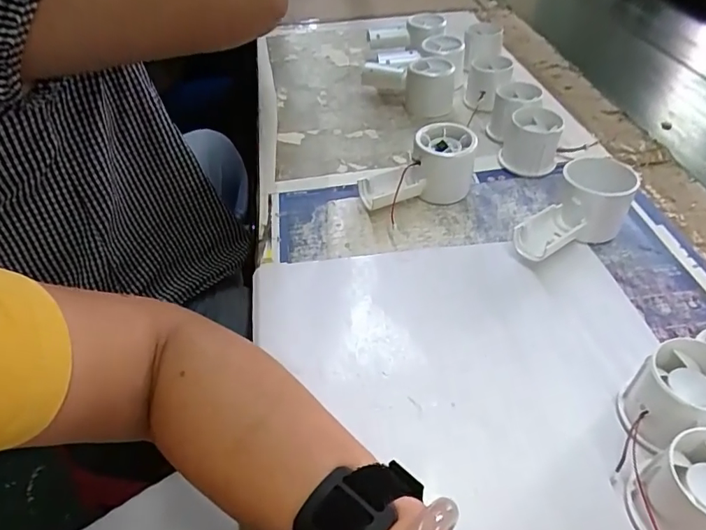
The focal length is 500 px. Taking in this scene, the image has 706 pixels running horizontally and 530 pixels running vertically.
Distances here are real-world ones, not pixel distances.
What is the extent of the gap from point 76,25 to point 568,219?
0.569 meters

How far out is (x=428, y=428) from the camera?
12.63 inches

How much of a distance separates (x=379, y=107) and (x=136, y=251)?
339 millimetres

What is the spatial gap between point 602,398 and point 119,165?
0.473m

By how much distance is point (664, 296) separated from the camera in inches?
15.35

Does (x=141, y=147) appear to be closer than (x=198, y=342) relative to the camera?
No

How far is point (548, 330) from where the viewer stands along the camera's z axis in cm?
36.9

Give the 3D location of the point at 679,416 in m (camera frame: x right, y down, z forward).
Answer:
(0.183, 0.085, 0.278)

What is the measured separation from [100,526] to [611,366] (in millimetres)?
450

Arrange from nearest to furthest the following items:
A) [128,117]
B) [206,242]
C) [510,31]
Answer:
[128,117] → [206,242] → [510,31]

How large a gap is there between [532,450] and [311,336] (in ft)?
0.552

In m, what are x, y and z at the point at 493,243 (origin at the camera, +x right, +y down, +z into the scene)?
(0.126, -0.019, 0.445)

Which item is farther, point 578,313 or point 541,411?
point 578,313

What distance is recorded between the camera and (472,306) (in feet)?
1.272

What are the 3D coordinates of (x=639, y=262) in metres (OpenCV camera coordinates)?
(0.241, -0.002, 0.417)

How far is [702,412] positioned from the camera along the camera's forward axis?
0.887ft

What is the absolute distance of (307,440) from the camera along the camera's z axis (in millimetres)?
237

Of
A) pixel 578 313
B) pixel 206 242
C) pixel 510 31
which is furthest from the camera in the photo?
pixel 510 31

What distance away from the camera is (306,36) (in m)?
0.806

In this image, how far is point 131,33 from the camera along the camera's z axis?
1.696 feet

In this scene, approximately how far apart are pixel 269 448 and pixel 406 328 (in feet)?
0.544

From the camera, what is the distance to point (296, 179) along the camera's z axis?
20.48 inches

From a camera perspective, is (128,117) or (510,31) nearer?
(128,117)
